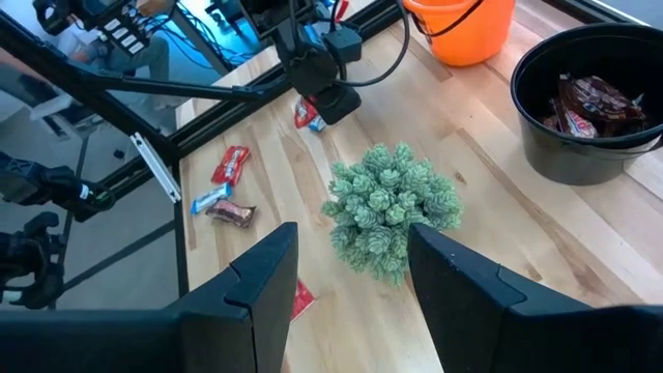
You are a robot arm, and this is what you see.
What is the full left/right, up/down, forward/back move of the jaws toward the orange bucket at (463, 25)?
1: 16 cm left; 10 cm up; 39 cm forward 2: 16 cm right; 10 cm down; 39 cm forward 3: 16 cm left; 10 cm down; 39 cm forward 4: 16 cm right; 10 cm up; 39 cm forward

4

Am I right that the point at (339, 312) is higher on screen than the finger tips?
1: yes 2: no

2

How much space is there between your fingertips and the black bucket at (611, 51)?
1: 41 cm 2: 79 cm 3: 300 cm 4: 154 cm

1

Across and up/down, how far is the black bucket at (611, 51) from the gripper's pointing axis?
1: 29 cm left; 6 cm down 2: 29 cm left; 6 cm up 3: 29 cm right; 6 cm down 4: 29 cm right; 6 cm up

4

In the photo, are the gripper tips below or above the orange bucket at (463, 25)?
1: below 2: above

1

